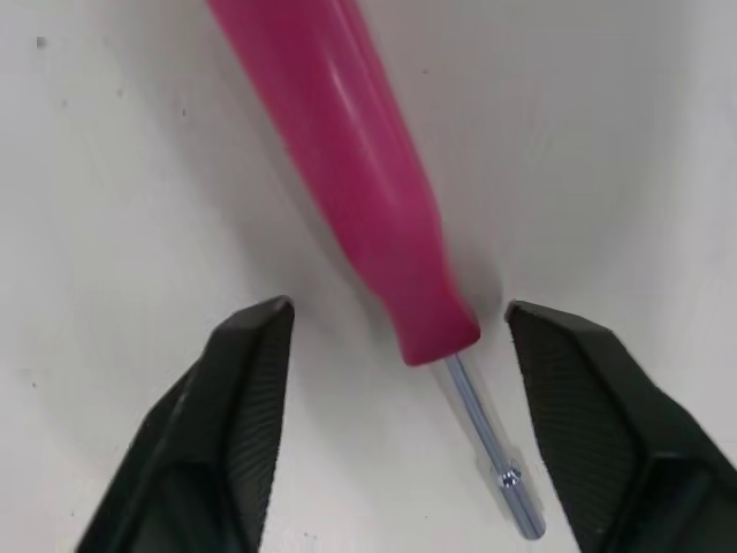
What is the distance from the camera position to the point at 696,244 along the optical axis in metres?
0.10

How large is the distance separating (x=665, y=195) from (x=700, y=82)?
22 mm

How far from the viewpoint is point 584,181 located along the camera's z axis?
92mm

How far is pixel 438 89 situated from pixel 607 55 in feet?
0.10

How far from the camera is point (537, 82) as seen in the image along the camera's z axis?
0.08 metres

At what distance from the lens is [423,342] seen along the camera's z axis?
9.4 cm

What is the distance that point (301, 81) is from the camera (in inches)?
2.77

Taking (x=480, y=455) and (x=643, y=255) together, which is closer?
(x=643, y=255)

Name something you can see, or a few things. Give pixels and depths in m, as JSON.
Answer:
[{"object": "pink screwdriver", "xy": [344, 149], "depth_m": 0.076}]

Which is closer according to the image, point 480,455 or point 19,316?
point 19,316

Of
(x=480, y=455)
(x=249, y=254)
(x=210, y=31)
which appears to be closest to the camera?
(x=210, y=31)

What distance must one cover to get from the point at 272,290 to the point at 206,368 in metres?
0.03

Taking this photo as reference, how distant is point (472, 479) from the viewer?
5.10 inches

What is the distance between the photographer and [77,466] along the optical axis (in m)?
0.12

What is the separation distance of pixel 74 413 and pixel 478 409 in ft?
0.34

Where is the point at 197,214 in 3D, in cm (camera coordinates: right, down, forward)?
(-3.4, -1.4, 9.1)

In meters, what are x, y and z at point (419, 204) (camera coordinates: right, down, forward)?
(0.010, -0.015, 0.087)

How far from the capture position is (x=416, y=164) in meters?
0.09
